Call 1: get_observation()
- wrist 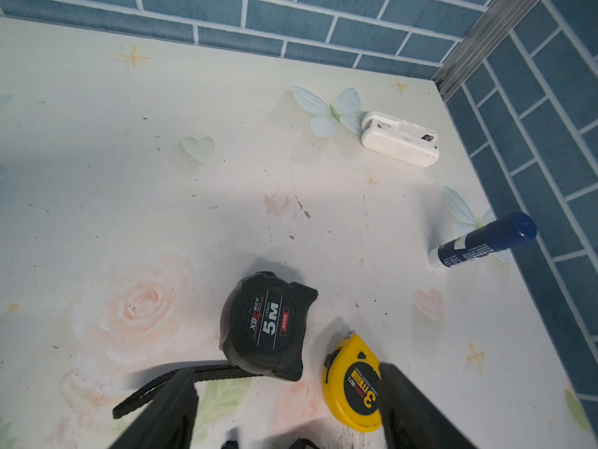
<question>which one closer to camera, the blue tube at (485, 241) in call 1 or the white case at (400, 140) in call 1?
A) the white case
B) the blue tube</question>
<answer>B</answer>
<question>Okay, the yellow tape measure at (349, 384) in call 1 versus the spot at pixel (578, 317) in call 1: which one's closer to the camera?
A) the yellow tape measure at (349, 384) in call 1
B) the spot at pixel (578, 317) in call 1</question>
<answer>A</answer>
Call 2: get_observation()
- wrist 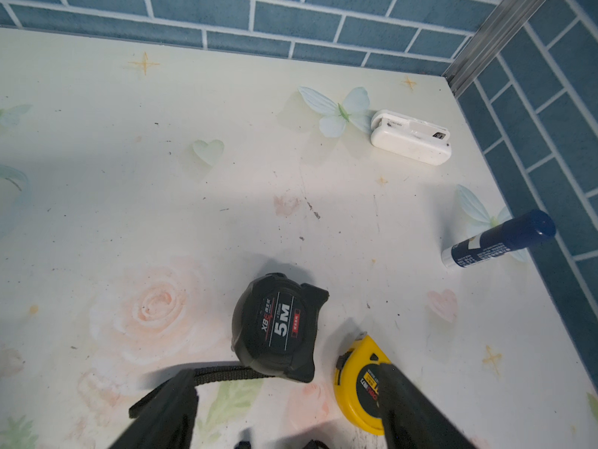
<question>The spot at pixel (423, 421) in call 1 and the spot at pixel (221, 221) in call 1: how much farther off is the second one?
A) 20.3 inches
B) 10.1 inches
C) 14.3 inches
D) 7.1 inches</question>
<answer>D</answer>
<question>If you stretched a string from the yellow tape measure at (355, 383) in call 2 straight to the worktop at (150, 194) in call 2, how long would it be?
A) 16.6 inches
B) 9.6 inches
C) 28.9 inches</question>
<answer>B</answer>
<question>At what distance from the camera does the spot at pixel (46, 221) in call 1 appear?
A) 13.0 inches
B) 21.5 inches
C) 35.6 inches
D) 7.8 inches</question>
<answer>D</answer>
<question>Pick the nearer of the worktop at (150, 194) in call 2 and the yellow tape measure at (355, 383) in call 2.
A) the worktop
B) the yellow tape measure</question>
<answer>B</answer>
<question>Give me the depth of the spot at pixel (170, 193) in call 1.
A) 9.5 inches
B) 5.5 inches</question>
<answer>A</answer>
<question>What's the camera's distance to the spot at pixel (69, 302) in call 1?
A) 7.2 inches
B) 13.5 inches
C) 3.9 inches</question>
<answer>A</answer>
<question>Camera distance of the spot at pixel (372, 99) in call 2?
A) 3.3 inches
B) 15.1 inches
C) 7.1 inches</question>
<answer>B</answer>
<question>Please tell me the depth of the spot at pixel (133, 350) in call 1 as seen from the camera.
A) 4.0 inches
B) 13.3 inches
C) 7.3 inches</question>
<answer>C</answer>
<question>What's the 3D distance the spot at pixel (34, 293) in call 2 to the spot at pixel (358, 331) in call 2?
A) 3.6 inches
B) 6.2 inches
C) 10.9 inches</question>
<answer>C</answer>
